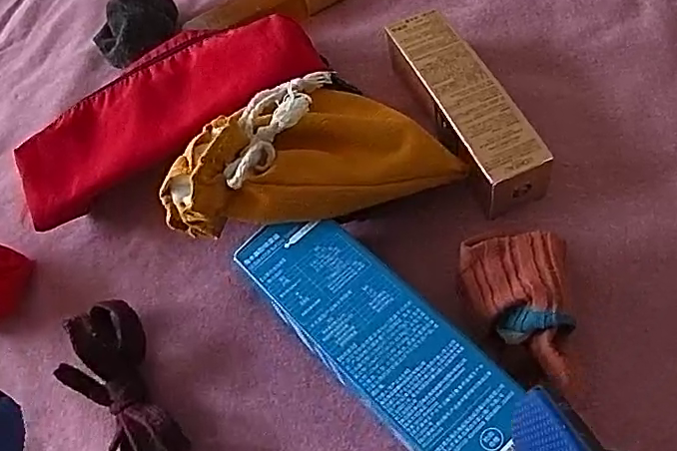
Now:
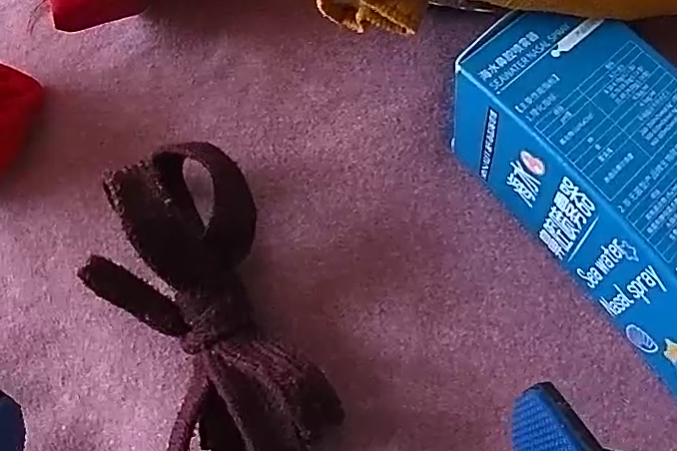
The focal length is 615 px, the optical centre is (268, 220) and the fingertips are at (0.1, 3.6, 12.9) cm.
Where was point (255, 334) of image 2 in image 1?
[145, 402]
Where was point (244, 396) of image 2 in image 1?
[137, 435]
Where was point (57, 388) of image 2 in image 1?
[45, 442]
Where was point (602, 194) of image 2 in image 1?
[299, 322]
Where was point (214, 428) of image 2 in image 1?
out of view
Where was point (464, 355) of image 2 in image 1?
[259, 411]
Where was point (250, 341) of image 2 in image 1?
[142, 406]
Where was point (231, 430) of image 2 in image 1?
out of view
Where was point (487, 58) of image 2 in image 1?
[250, 252]
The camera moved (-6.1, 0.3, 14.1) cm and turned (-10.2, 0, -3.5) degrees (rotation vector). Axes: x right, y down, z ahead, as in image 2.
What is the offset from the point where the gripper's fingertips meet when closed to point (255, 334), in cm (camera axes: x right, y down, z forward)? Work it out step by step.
In image 1: (145, 402)
Lens distortion: too large to triangulate
Depth ≈ 16.5 cm
Right of the camera = (x - centre x) · depth / focal length = (255 - 268) · 16.5 / 615 = -0.3 cm
Down from the camera = (y - centre y) · depth / focal length = (334 - 220) · 16.5 / 615 = 3.1 cm
From the fingertips = (right, down, depth) - fingertips = (-0.3, 3.1, 16.5) - (0.1, 3.6, 12.9) = (-0.4, -0.5, 3.6) cm
Between the fingers? no
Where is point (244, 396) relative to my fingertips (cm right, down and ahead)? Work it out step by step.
In image 1: (137, 435)
Lens distortion: too large to triangulate
Depth ≈ 14.8 cm
Right of the camera ≈ -0.6 cm
Down from the camera ≈ 4.4 cm
From the fingertips = (right, down, depth) - fingertips = (-0.6, 4.4, 14.8) - (0.1, 3.6, 12.9) = (-0.7, 0.8, 1.9) cm
Between the fingers? no
